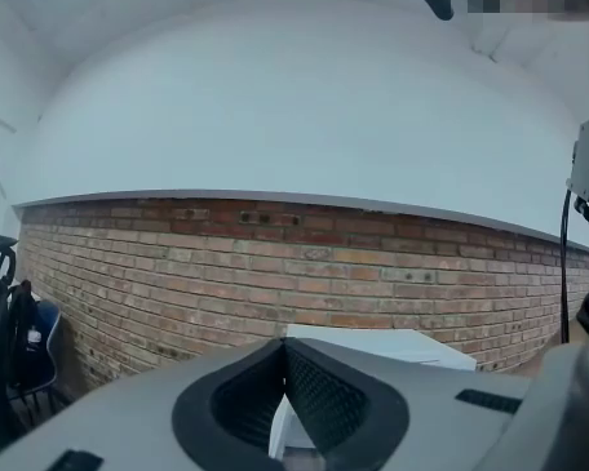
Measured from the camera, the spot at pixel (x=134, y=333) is 64 centimeters away.
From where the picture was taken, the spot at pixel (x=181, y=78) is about 74 centimeters away.
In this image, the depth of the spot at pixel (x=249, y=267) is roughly 70 centimeters.
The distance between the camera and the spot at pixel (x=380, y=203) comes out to 62 centimeters.
